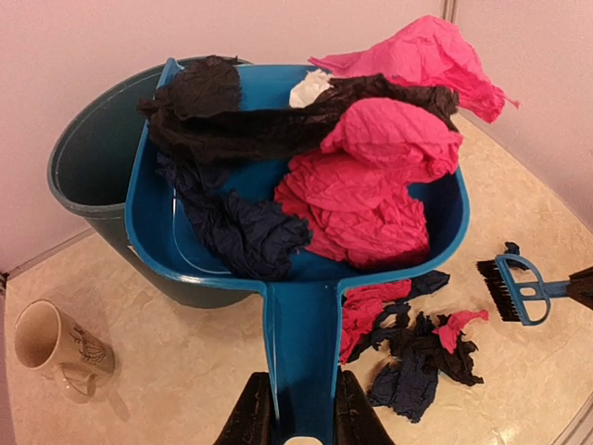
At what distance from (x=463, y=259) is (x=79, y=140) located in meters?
0.56

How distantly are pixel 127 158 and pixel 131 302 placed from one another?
0.751 ft

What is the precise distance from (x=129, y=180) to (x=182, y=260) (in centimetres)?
35.7

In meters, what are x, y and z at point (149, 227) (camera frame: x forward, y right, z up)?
(0.105, -0.051, -0.002)

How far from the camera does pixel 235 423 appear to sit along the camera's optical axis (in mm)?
66

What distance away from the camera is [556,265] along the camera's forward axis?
43.7 cm

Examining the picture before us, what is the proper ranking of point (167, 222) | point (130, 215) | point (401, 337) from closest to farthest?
1. point (130, 215)
2. point (167, 222)
3. point (401, 337)

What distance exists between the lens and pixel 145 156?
10.9 cm

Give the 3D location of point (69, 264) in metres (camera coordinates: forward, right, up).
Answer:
(0.520, -0.438, -0.080)

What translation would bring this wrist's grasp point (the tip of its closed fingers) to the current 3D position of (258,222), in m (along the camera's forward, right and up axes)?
(0.012, -0.014, 0.051)

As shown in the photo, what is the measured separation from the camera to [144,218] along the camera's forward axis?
10.3 centimetres

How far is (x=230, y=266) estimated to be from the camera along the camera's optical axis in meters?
0.11

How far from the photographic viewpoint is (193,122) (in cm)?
10.5

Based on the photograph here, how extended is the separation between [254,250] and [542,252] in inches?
22.19

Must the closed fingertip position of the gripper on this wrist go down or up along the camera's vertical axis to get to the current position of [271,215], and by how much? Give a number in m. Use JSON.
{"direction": "up", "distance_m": 0.053}

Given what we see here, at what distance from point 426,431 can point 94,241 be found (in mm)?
635

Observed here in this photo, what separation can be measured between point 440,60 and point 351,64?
3.3 cm

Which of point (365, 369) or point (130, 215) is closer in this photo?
point (130, 215)

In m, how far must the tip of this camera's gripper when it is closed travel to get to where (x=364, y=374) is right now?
0.33

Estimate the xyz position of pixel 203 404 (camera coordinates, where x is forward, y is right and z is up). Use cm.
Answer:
(37.2, -12.3, -23.7)

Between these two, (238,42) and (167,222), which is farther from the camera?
(238,42)

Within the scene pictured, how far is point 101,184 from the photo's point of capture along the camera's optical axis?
35.0 centimetres

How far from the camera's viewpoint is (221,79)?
4.95 inches

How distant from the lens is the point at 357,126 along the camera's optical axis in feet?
0.28

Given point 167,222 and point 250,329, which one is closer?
point 167,222

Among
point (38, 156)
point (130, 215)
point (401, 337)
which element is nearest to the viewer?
point (130, 215)

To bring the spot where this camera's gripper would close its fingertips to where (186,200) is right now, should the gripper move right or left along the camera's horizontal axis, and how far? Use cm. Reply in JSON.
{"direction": "left", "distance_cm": 4.2}
